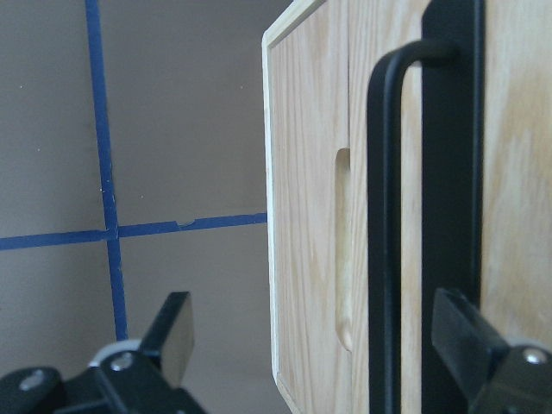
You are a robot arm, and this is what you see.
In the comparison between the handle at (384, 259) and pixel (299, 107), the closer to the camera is the handle at (384, 259).
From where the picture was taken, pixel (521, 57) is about 5 in away.
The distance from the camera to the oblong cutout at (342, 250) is 10 in.
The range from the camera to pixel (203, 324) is 15 in.
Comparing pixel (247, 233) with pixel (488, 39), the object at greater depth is pixel (247, 233).
